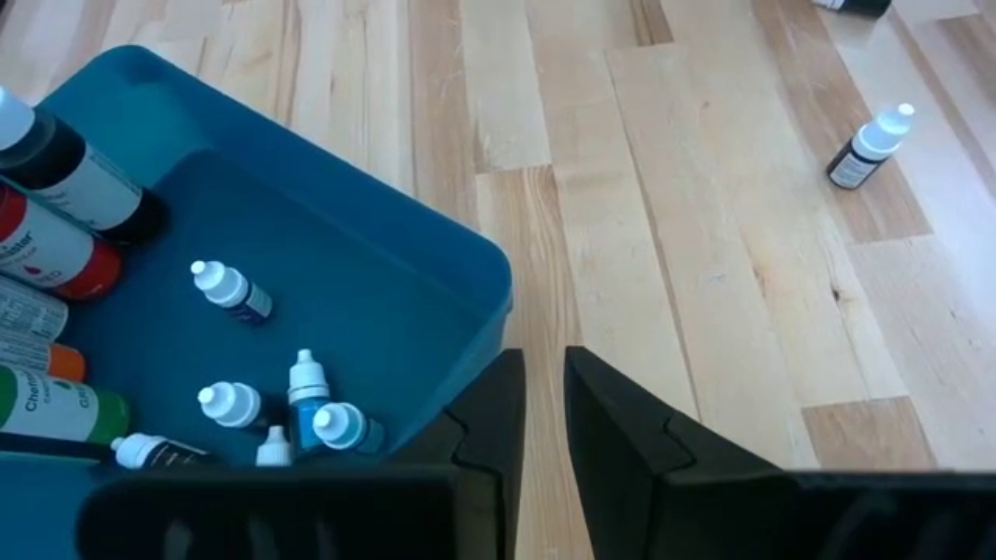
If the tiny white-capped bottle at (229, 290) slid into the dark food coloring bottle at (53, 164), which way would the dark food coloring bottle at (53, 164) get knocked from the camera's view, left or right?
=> left
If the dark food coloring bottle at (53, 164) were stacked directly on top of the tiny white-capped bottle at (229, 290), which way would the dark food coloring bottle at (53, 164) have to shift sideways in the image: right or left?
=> right
